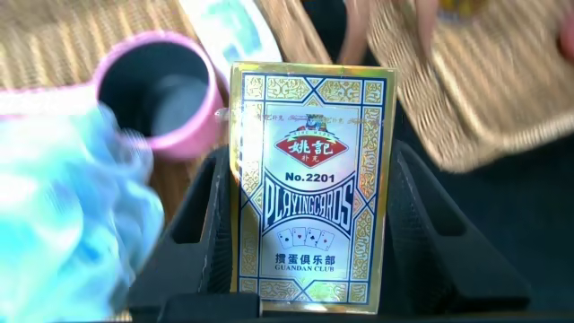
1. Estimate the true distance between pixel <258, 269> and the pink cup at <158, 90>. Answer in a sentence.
In the real scene, pixel <258, 269> and the pink cup at <158, 90> are separated by 22 centimetres, point to point.
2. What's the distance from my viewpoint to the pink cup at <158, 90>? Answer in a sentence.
Looking through the camera, the pink cup at <158, 90> is about 26 centimetres away.
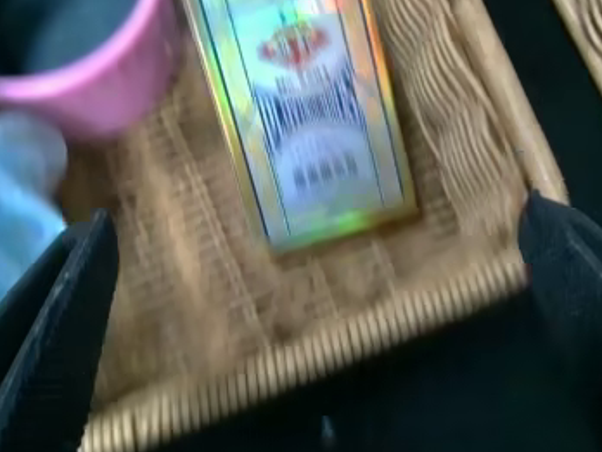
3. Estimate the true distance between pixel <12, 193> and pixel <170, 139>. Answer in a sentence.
In the real scene, pixel <12, 193> and pixel <170, 139> are separated by 8 centimetres, point to point.
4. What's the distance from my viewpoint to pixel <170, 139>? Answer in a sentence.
Looking through the camera, pixel <170, 139> is about 22 centimetres away.
